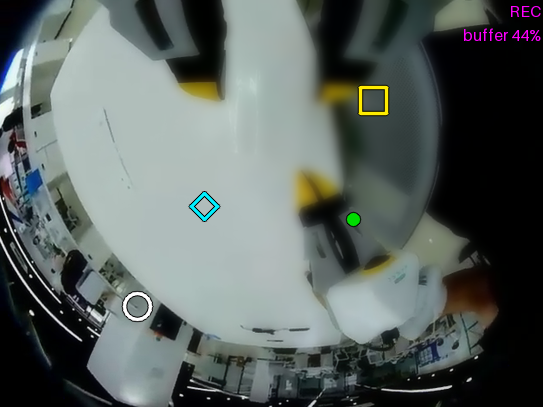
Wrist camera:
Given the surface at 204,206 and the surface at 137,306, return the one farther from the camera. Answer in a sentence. Of the surface at 204,206 and the surface at 137,306, the one farther from the camera is the surface at 137,306.
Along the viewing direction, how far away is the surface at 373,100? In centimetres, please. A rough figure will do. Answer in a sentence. In camera coordinates, the surface at 373,100 has a depth of 22 centimetres.
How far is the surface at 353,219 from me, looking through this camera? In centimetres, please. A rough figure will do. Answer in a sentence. Seen from the camera, the surface at 353,219 lies at a depth of 18 centimetres.
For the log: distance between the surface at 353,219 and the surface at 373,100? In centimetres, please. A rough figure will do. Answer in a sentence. The segment joining the surface at 353,219 and the surface at 373,100 has a length of 20 centimetres.
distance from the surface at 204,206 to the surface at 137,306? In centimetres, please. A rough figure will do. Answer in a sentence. The surface at 204,206 and the surface at 137,306 are 247 centimetres apart.
